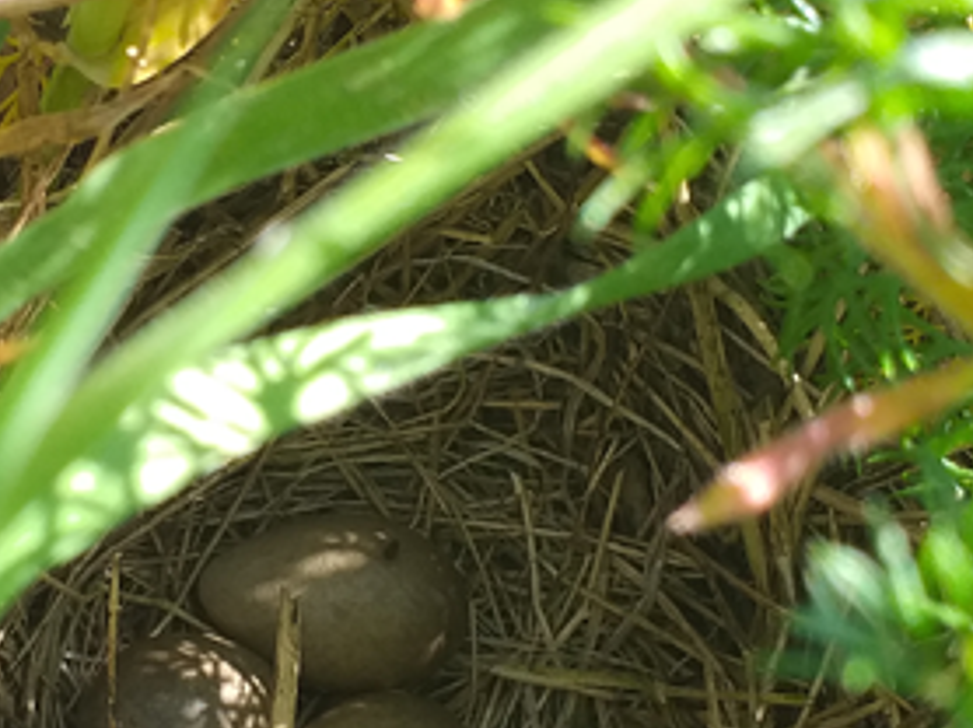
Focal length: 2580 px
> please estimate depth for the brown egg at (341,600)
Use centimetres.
24.5
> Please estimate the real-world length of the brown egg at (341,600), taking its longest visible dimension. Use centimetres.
2.5
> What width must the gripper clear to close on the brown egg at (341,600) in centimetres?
1.7
